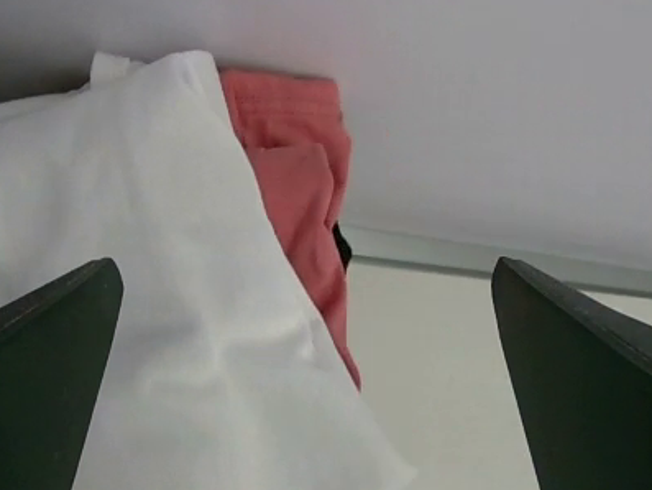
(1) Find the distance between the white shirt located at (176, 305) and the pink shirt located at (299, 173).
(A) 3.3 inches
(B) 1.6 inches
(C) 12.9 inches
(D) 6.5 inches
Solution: A
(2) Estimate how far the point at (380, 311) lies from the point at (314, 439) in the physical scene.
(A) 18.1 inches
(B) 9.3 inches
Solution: B
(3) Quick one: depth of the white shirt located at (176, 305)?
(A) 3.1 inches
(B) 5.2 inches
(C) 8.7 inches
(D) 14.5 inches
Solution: C
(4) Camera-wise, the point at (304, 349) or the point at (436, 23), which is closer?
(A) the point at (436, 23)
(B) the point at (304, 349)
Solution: B
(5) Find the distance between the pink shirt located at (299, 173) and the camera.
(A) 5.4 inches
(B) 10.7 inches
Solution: B
